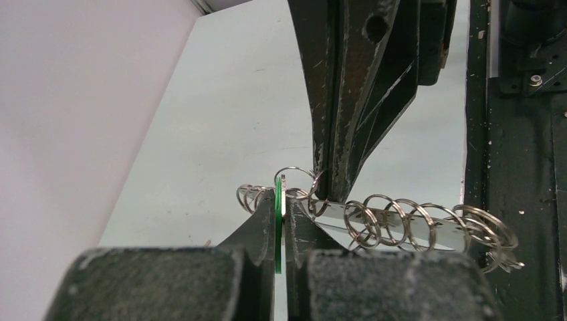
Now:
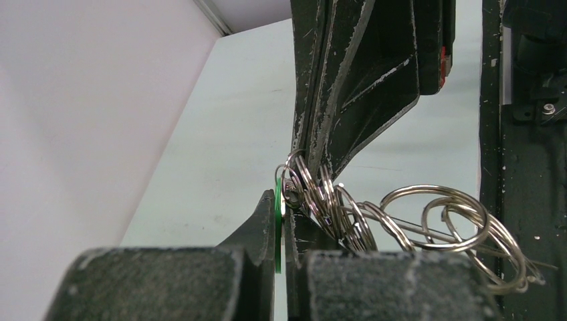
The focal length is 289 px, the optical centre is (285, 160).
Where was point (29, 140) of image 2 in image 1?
out of view
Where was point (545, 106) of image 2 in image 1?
[532, 78]
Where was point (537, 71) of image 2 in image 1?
[525, 42]
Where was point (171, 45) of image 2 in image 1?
[148, 25]
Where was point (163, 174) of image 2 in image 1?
[145, 161]
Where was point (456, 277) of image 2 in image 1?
on the gripper
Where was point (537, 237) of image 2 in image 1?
[521, 212]
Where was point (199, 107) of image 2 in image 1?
[180, 90]
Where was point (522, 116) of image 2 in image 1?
[509, 89]
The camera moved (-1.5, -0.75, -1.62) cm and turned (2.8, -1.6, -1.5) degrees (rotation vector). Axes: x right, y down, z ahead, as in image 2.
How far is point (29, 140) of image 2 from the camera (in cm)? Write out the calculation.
In image 1: out of view, so can't triangulate
Estimated depth ≈ 53.4 cm
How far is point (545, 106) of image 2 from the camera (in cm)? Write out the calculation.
In image 1: (532, 78)
Lens distortion: small
Without the rotation = (532, 78) rotated by (-2.8, 1.6, 1.5) degrees = (545, 98)
Parallax in y = 98 - 106 = -8 px, too small to triangulate
Estimated depth ≈ 36.4 cm
